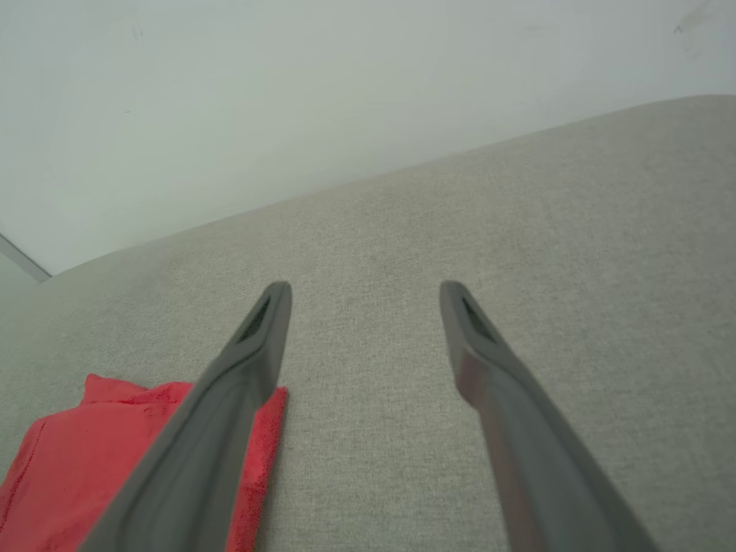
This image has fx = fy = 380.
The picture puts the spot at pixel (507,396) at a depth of 7cm.
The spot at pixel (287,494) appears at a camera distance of 22cm.
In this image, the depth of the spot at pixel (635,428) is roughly 19cm.
